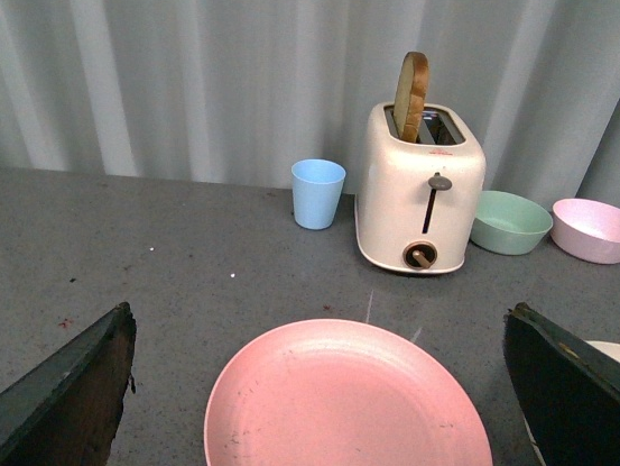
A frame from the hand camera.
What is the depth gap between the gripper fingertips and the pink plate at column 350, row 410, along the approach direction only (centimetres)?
18 centimetres
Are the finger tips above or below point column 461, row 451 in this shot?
above
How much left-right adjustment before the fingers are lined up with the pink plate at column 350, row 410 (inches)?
2 inches right
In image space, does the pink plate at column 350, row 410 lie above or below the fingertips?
below
